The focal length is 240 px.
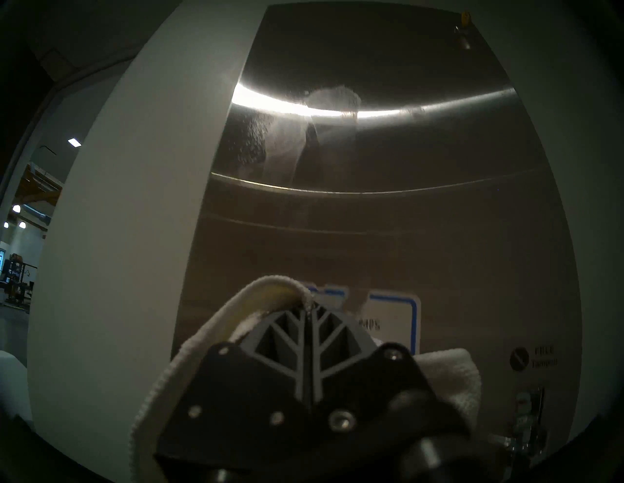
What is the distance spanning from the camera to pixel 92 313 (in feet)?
0.763

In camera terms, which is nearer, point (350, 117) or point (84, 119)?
point (350, 117)

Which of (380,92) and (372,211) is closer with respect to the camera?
(372,211)

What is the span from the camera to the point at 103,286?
23.9 cm

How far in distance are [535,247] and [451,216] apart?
0.253 feet

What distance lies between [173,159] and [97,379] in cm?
27.2

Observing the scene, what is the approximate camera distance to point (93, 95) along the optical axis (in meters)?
1.246

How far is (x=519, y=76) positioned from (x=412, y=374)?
410 millimetres

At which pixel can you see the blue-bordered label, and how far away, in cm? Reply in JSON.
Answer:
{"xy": [393, 319], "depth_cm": 16.2}

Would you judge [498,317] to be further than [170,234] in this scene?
No

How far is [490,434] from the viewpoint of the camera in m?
0.127

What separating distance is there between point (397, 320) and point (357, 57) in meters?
0.294

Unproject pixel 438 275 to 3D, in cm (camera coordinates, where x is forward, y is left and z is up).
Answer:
(16.9, -9.7, -2.6)

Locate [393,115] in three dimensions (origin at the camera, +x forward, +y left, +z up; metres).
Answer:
(0.222, -0.084, 0.123)

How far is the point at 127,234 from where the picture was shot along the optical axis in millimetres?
252

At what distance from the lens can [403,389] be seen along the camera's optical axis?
0.186 ft

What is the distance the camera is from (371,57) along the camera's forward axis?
0.257 metres

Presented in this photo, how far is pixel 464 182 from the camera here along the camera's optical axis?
0.622ft
